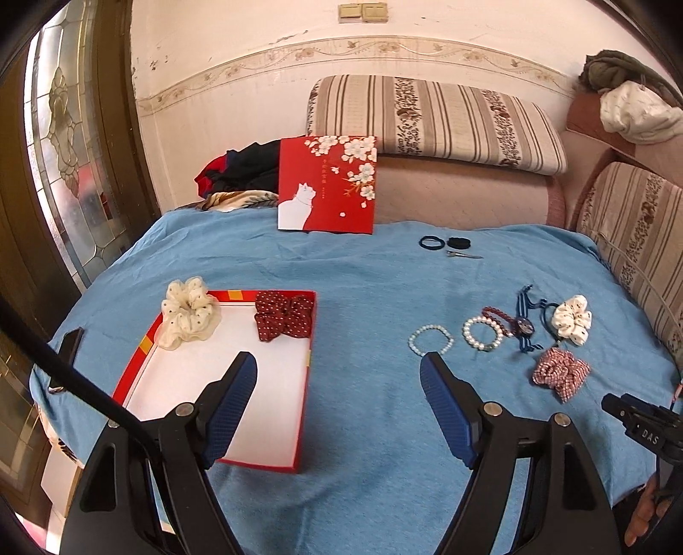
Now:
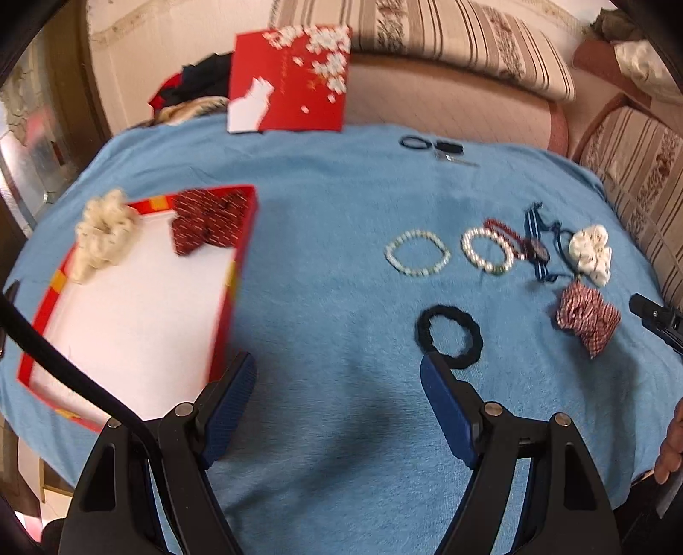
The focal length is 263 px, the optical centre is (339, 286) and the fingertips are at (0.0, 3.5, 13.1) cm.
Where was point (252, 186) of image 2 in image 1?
[314, 292]
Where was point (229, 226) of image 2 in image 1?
[299, 322]
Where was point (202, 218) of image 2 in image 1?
[280, 315]
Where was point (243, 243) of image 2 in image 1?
[311, 336]
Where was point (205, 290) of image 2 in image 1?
[288, 368]
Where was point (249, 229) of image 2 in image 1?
[314, 325]
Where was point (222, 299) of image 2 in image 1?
[304, 375]
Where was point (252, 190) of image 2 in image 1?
[314, 295]
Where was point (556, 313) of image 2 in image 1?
[533, 374]
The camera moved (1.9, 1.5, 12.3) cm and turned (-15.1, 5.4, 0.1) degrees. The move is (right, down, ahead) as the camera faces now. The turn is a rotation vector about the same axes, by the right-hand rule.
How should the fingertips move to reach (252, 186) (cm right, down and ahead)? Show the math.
In image 1: (314, 292)
Lens distortion: too large to triangulate
Depth ~ 26.2 cm
Right of the camera ~ -9.5 cm
Down from the camera ~ -10.9 cm
Offset = (right, down, depth) - fingertips = (-9.5, -10.9, 26.2) - (0.0, 3.5, 13.1) = (-9.5, -14.4, 13.1) cm
Between the fingers? no
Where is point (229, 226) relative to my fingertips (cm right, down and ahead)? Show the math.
In image 1: (299, 322)
Lens distortion: too large to triangulate
Depth ~ 23.3 cm
Right of the camera ~ -10.7 cm
Down from the camera ~ -5.8 cm
Offset = (right, down, depth) - fingertips = (-10.7, -5.8, 23.3) - (0.0, 3.5, 13.1) = (-10.7, -9.3, 10.2) cm
Between the fingers? no
